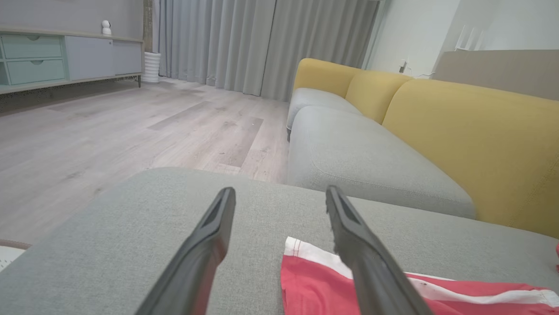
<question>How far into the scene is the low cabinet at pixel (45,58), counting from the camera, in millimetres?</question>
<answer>That's 1554 mm.</answer>
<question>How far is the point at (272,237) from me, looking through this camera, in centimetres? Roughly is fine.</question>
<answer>The point at (272,237) sits about 33 cm away.</answer>
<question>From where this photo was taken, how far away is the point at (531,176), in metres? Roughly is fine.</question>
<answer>Depth: 0.62 m.</answer>
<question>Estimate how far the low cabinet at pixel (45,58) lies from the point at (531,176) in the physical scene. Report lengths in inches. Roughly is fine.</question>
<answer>Straight line: 102 in.</answer>
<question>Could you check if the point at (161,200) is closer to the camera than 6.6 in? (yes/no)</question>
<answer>No.</answer>
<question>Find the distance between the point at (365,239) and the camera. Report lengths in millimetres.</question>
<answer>Its depth is about 73 mm.</answer>
